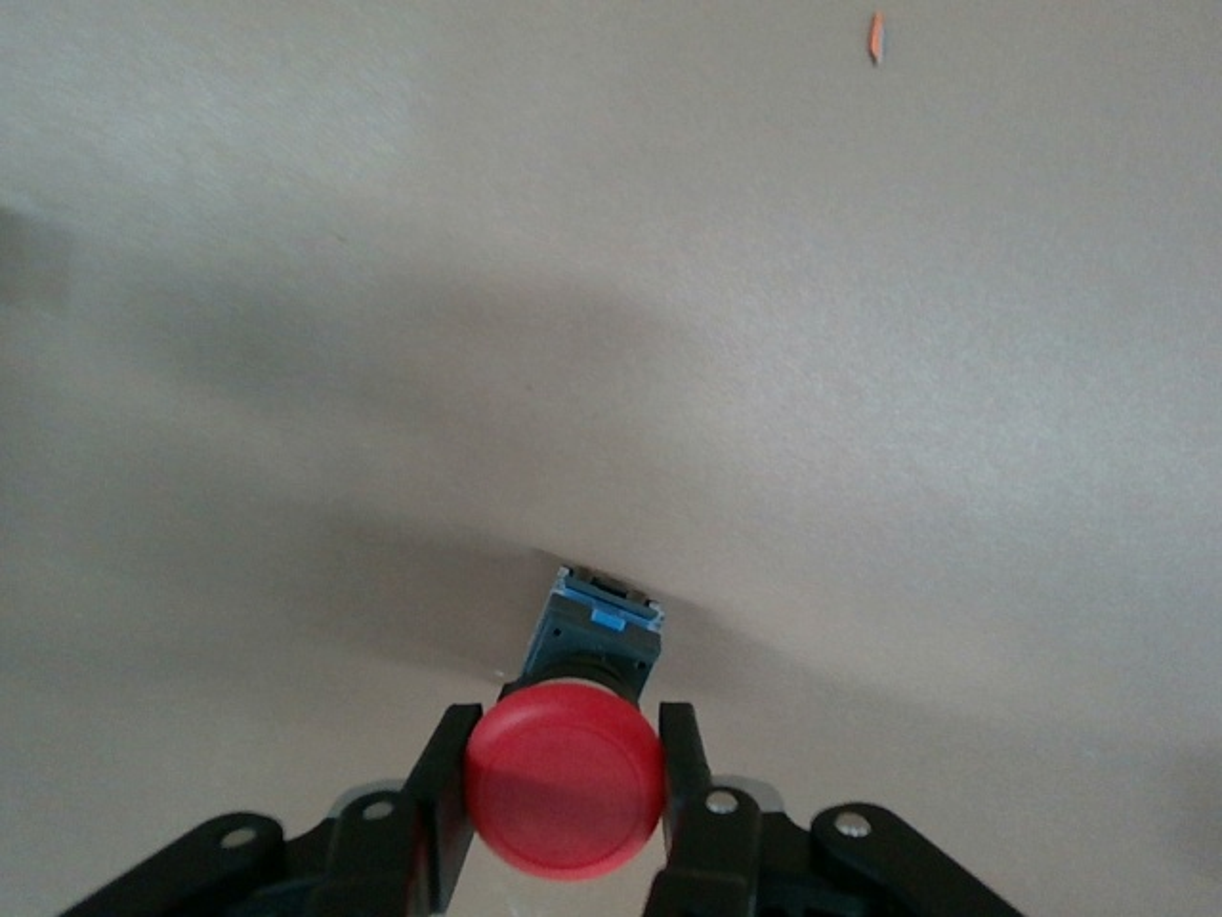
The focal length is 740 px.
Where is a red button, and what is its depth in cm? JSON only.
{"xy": [562, 759], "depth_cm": 13.6}
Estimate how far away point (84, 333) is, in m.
0.201
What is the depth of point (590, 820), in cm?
13.7
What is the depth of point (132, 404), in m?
0.204
